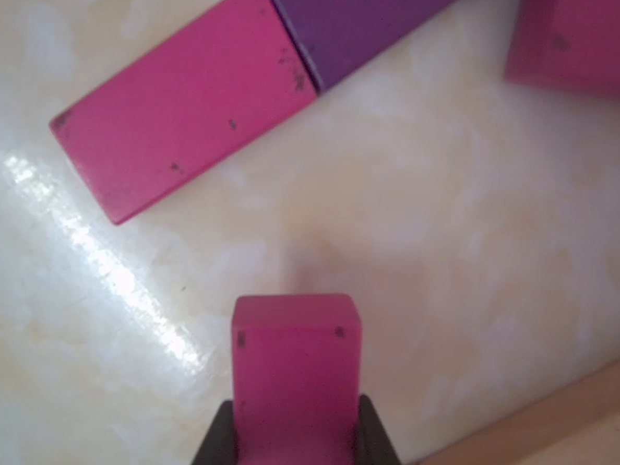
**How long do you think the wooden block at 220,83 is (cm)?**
6.0 centimetres

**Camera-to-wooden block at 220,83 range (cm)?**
8.4 centimetres

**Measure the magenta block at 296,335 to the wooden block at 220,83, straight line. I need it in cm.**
5.7 centimetres

